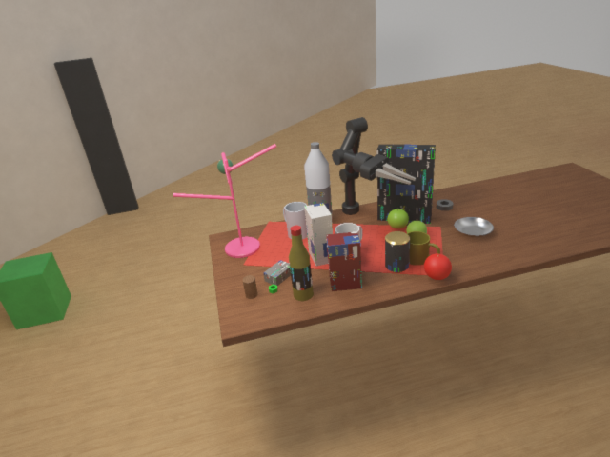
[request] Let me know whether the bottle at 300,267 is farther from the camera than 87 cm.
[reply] yes
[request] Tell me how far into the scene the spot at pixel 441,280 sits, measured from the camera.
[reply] 132 cm
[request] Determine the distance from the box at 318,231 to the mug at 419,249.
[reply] 32 cm
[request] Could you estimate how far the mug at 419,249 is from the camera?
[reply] 137 cm
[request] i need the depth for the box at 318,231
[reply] 138 cm
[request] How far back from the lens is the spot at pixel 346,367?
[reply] 184 cm
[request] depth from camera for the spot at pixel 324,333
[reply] 202 cm
